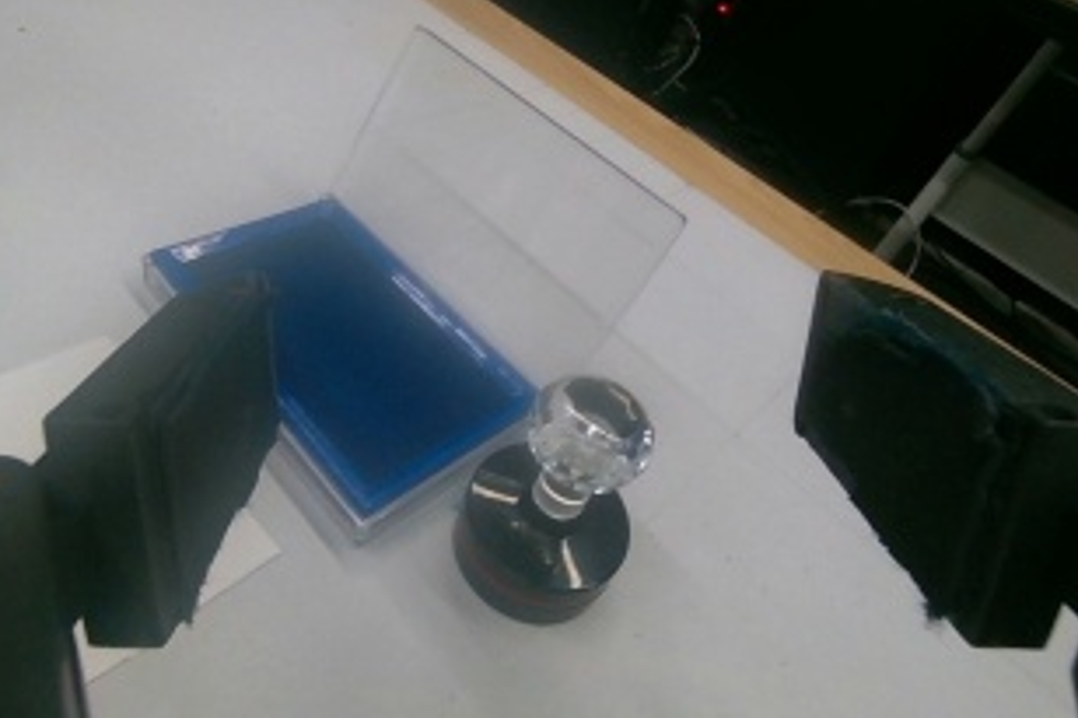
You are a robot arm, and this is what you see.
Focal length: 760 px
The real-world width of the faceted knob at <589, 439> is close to 3.1 cm.
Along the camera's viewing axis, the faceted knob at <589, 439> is 19.5 cm out.
